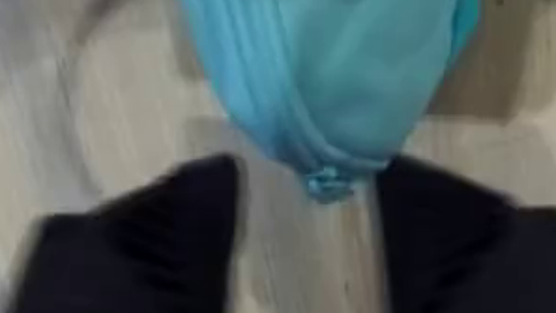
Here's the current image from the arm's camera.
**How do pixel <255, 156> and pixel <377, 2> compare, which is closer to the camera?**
Pixel <377, 2> is closer.

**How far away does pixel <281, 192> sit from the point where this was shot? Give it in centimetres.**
The camera is 25.4cm from pixel <281, 192>.

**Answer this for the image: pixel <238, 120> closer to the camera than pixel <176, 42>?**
yes

